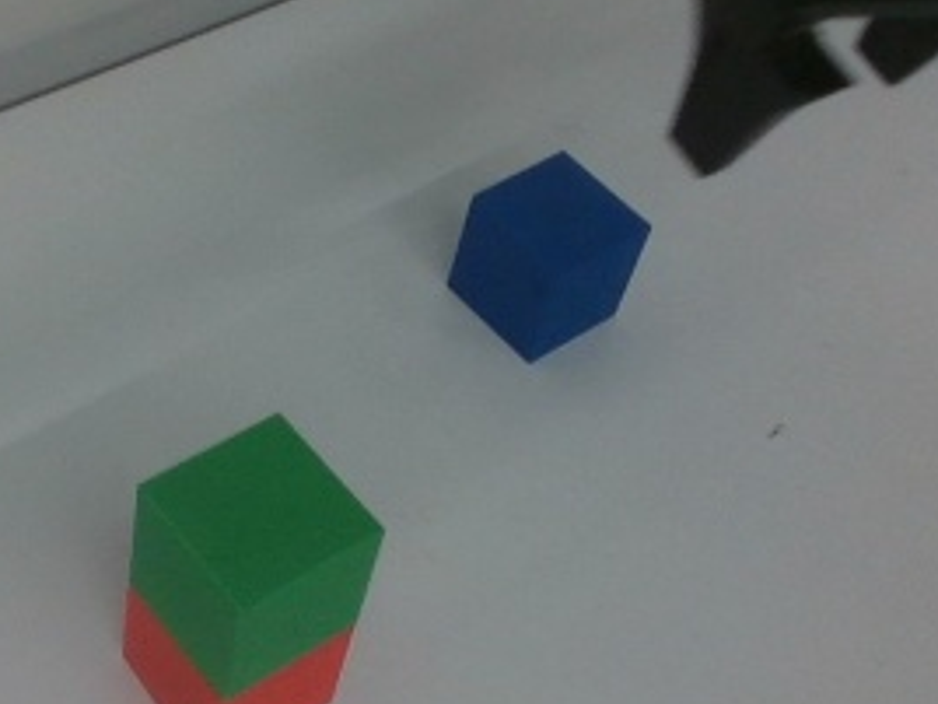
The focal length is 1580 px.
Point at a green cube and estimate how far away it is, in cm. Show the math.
Position in the image: (257, 530)
Opposite edges: (186, 464), (325, 644)
Size in pixels = √((325 - 186)² + (644 - 464)²) = 227 px
Physical size ≈ 6.7 cm
Distance = focal length · physical size / size in pixels = 1580 · 6.7 / 227 = 46.6 cm
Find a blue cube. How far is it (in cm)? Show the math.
Position in the image: (551, 232)
Opposite edges: (476, 195), (614, 314)
Size in pixels = √((614 - 476)² + (314 - 195)²) = 182 px
Physical size ≈ 7.1 cm
Distance = focal length · physical size / size in pixels = 1580 · 7.1 / 182 = 61.6 cm
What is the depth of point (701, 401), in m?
0.60
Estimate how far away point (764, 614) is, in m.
0.54
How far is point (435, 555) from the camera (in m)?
0.54
